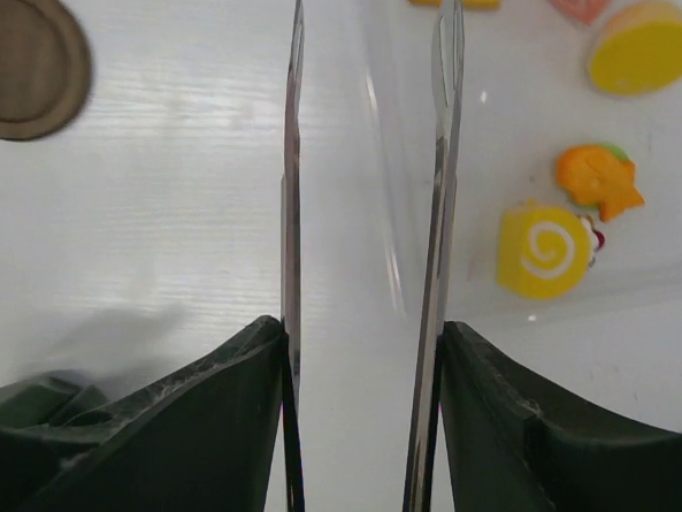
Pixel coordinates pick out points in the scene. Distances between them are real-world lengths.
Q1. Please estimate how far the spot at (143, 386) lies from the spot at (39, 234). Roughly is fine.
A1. 12 cm or so.

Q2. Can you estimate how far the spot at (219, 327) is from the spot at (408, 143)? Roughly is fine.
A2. About 17 cm.

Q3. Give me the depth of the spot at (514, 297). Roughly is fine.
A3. The camera is 34 cm from the spot at (514, 297).

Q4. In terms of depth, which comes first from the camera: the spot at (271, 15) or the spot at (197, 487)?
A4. the spot at (197, 487)

